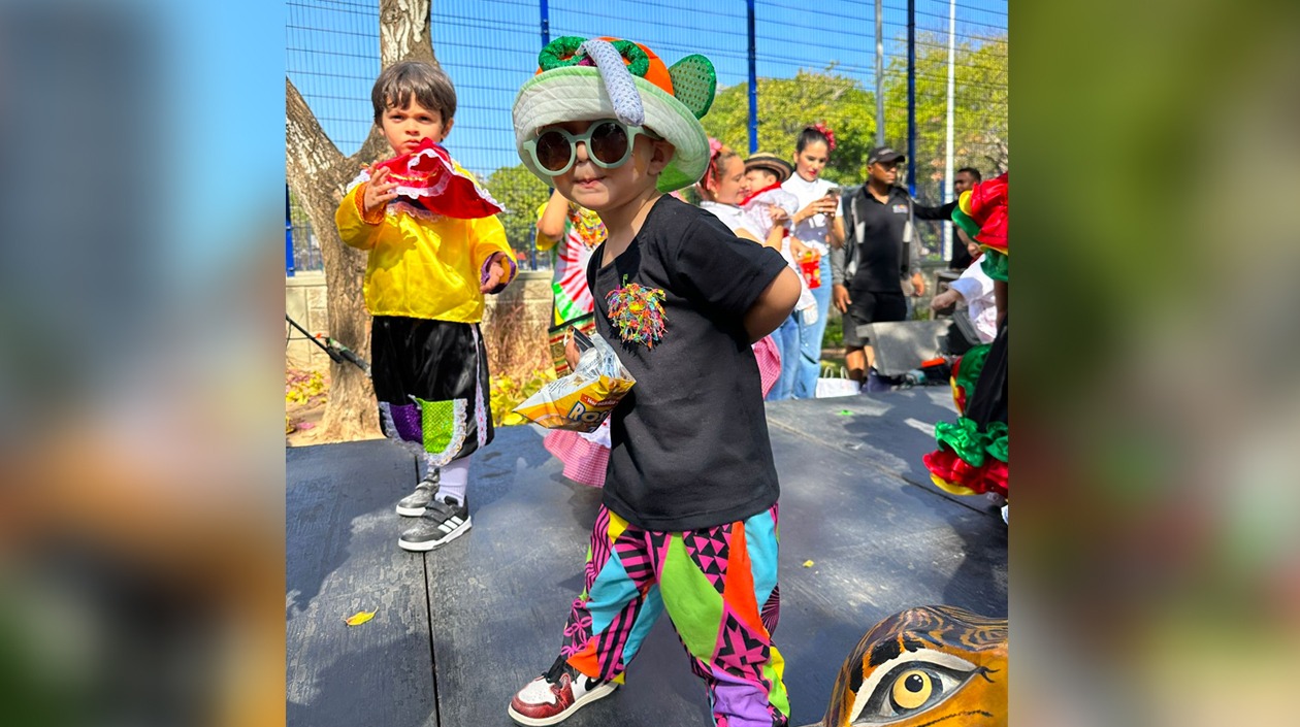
To pick up the young child in costume seen at (428, 295), how wide is it across? A rough figure will do.
=> About 0.3 metres
distance from camera to the snack bag seen at (581, 390)? A rough figure will do.
=> About 1.2 metres
From end to end, how long is the young child in costume seen at (428, 295)? A rough figure will do.
=> About 1.0 metres
Camera-to-young child in costume seen at (428, 295) range? A rough figure will do.
=> About 2.0 metres
